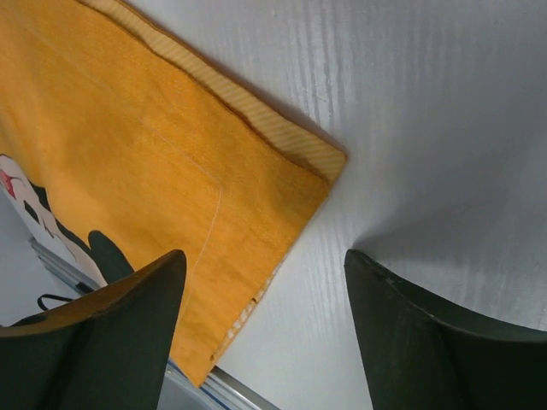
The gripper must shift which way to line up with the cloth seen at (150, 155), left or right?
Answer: left
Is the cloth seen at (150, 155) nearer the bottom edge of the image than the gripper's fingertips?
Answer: no
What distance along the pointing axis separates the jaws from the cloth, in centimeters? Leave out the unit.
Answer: 7.0
